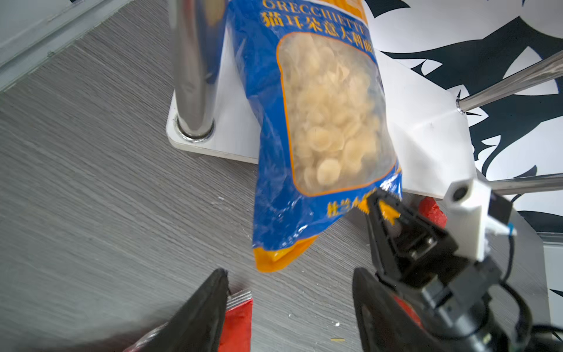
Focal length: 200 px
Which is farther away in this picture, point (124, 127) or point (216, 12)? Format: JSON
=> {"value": "point (124, 127)"}
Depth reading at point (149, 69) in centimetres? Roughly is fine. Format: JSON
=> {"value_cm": 22}
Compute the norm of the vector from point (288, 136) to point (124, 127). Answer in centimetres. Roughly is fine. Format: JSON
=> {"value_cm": 17}
